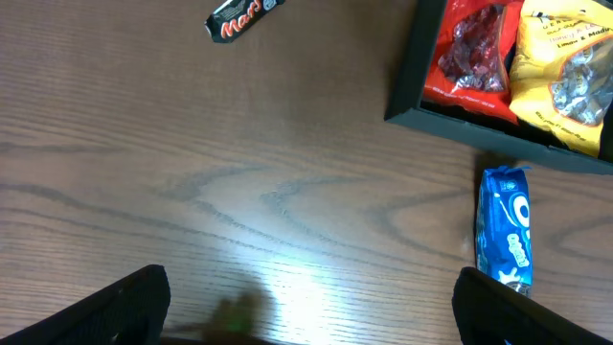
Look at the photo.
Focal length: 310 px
> How far left or right, up or down, and forward or back must the fingertips move to reach the yellow sweet packet seen at (x=560, y=76)? Answer in a sentence.
That's 22.2 centimetres right, 2.9 centimetres up and 21.0 centimetres forward.
> From the tips of the fingers, how far forward along the approach axis is the red snack packet seen at (x=466, y=81)? Tell me briefly.
About 21.9 centimetres along the axis.
> Q: how far are the fingertips from the blue Oreo pack? Tell me briefly.
27.7 centimetres away.
> How far do I shift left or right to line up with the red snack packet seen at (x=466, y=81)? Answer in a sentence.
I'd say 14.4 centimetres right.
> How far vertically does the red snack packet seen at (x=466, y=81) sit from the gripper's forward line, in the gripper's own frame? Tell me briefly.
Should be 2.2 centimetres up.
